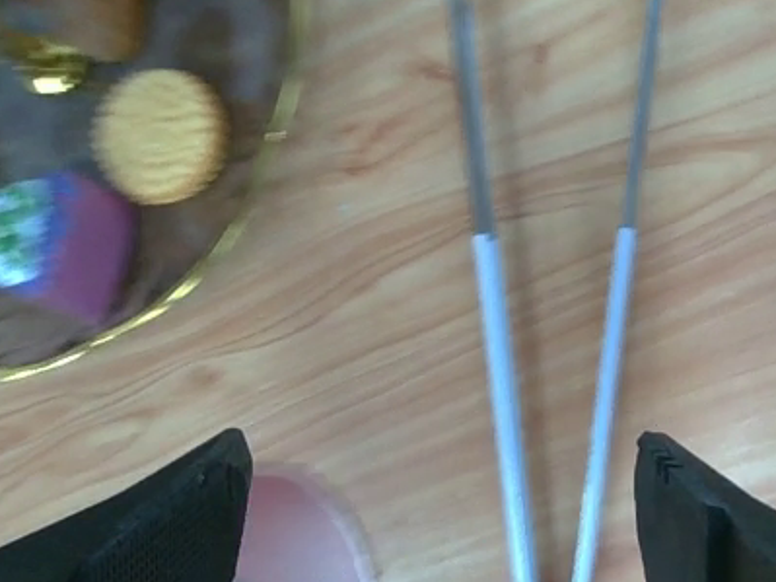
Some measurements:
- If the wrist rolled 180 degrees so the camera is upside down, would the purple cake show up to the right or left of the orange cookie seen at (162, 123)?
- right
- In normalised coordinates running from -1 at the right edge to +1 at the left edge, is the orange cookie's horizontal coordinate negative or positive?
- positive
